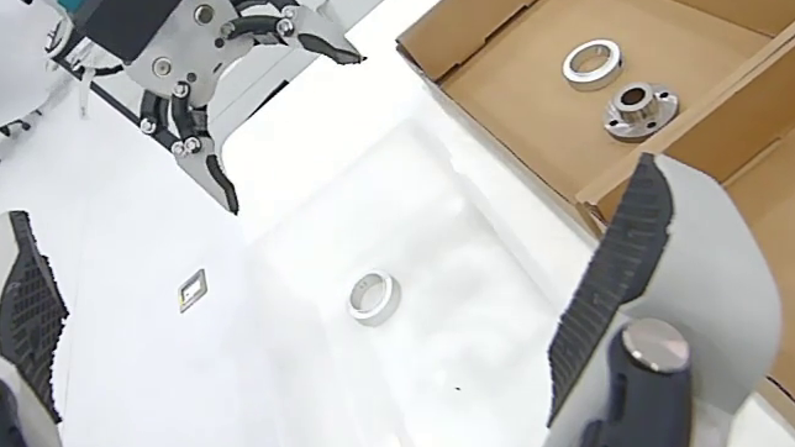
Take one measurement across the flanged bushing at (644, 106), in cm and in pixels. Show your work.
Actual size ≈ 5.9 cm
Endpoints: (608, 133), (668, 90)
Apparent size = √((668 − 608)² + (133 − 90)²) = 74 px
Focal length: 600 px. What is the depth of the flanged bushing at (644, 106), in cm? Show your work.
Depth = focal length × actual size / apparent size = 600 × 5.9 / 74 = 47.8 cm
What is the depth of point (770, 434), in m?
0.299
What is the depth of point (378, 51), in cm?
76.8
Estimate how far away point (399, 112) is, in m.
0.667
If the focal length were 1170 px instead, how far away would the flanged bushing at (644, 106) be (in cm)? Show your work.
Depth = focal length × actual size / apparent size = 1170 × 5.9 / 74 = 93.3 cm
